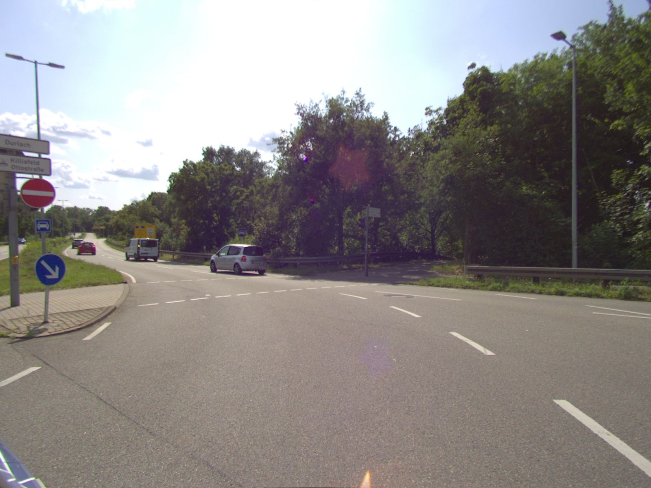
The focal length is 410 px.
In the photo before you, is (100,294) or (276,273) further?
(276,273)

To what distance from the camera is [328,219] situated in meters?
24.3

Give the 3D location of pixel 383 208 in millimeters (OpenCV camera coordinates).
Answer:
(3597, -2108, 25234)

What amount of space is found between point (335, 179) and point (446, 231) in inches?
842

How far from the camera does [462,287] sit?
14.9m

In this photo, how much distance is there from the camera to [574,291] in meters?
12.5

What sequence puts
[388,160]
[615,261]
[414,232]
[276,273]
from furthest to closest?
1. [414,232]
2. [388,160]
3. [276,273]
4. [615,261]

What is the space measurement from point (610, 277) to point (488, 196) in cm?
655

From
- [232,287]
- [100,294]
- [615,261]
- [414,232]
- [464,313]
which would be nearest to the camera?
[464,313]

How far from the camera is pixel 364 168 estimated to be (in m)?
23.9

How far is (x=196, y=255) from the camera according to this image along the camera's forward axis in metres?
38.4

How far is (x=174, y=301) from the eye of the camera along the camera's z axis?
10595 mm

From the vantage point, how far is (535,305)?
33.6ft

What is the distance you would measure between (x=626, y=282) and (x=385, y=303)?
9.70 metres

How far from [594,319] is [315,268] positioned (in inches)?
639

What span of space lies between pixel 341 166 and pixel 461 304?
14.6 meters

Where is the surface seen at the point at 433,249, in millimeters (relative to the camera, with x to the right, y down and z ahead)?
(9769, 491, 37011)

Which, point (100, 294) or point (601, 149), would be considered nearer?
point (100, 294)

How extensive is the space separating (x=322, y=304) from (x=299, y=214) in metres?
17.3

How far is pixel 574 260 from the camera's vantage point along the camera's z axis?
599 inches

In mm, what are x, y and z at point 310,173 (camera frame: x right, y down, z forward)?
(-883, -4025, 23615)

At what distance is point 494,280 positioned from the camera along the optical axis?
14.7 meters

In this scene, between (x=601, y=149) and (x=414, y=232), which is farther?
(x=414, y=232)
